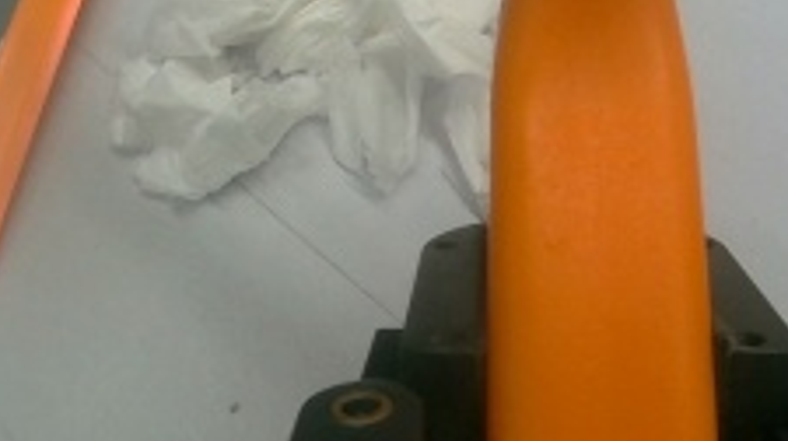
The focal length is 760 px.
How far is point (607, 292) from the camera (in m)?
0.077
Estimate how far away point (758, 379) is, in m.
0.077
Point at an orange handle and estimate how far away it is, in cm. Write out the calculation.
Position in the image: (600, 435)
Edges: (492, 245), (702, 245)
Span in the image = 702 − 492 = 210 px
True span ≈ 2.2 cm
Distance = focal length × true span / span in the image = 760 × 2.2 / 210 = 8.0 cm
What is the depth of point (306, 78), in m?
0.247
